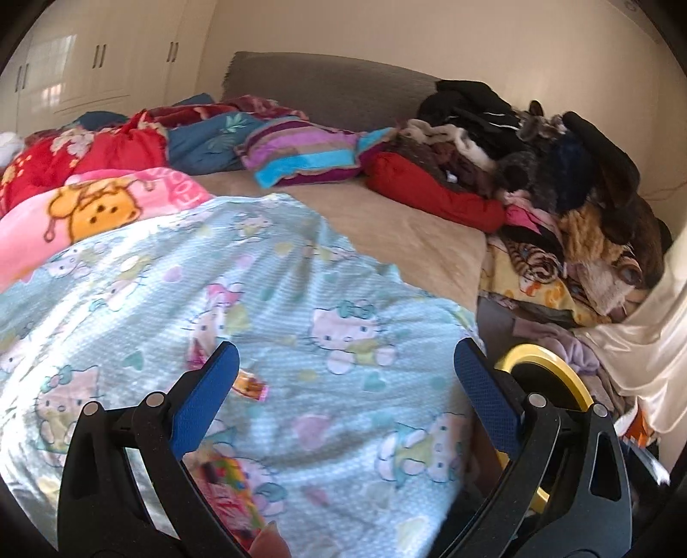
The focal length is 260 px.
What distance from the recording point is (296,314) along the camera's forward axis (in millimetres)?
323

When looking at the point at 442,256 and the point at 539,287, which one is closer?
the point at 442,256

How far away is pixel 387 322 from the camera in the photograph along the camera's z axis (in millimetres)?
343

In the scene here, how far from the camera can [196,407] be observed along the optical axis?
0.223 feet

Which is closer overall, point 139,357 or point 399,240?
point 139,357

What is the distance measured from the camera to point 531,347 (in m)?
0.322

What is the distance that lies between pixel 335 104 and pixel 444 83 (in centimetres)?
71.6

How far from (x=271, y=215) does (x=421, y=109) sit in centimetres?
93.5

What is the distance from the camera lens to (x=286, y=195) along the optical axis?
0.641 meters

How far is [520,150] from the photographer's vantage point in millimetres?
739

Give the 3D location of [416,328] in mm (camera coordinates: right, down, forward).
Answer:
(98, 74, 342)

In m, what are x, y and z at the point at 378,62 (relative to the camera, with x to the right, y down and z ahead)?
(0.237, -1.425, 1.349)

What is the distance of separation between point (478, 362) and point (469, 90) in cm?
124.7

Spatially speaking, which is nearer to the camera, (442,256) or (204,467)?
(204,467)

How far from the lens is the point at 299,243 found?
444mm

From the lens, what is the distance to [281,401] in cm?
22.3

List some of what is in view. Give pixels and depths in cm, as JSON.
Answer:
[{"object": "bed", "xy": [408, 219], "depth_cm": 72.1}, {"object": "orange-red candy wrapper", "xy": [251, 385], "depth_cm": 22.4}, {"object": "light blue cartoon-cat blanket", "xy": [301, 275], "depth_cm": 37.7}, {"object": "striped pillow", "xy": [301, 150], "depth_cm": 67.2}]

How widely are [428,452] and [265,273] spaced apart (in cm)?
30.4
